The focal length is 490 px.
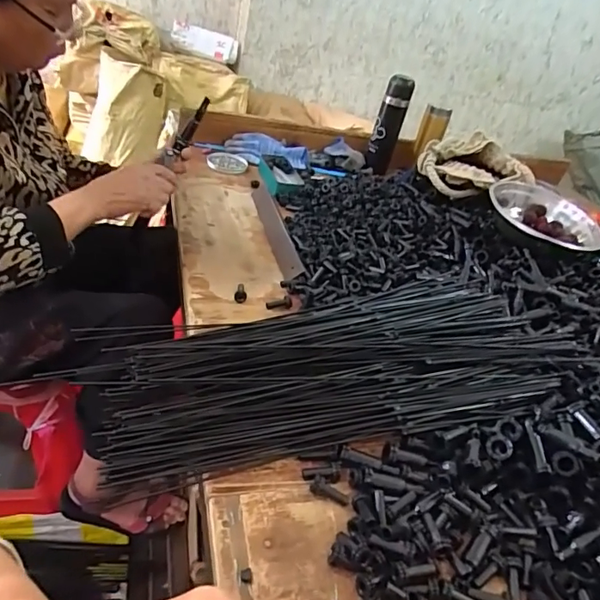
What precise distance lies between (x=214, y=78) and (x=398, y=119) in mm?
1151

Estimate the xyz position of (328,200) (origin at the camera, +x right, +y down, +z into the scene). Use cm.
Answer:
(5.5, -19.4, 94.5)

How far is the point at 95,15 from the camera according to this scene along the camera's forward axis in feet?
6.01

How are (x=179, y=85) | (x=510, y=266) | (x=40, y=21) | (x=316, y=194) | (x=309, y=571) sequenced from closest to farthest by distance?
(x=309, y=571), (x=40, y=21), (x=510, y=266), (x=316, y=194), (x=179, y=85)

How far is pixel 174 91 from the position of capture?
6.588ft

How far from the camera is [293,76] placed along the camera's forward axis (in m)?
2.40

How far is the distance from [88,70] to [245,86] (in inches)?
24.69

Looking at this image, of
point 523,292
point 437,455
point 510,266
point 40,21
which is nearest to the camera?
point 437,455

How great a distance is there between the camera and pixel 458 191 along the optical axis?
3.527 feet

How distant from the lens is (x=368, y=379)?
586mm

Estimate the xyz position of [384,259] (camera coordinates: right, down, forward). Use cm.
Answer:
(14.2, -7.0, 82.4)

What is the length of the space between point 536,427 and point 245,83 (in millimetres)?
1822

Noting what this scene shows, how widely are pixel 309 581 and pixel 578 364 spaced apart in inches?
17.27

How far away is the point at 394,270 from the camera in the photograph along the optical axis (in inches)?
32.09

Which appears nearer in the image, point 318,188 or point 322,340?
point 322,340

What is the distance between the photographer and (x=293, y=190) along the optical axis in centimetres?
100.0

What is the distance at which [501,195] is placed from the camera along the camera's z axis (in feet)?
3.28

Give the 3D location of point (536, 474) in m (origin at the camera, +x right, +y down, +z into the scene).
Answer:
(0.241, 0.177, 0.512)

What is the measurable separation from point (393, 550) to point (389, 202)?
682mm

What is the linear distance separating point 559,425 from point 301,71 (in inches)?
89.72

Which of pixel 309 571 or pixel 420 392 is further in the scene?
pixel 420 392

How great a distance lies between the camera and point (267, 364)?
56.2cm

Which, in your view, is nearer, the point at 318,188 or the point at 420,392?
the point at 420,392
